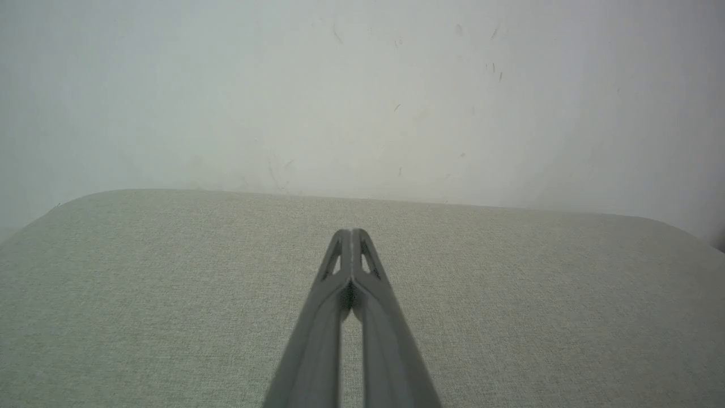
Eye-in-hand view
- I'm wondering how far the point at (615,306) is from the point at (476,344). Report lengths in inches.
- Approximately 6.9 inches.
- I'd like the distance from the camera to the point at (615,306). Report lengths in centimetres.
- Approximately 27.4 centimetres.
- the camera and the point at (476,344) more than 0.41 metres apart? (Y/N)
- N.
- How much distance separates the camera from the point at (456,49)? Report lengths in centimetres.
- Approximately 47.4 centimetres.
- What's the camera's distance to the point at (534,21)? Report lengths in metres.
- Approximately 0.459 metres.
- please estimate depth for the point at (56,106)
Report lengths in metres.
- Approximately 0.490 metres.
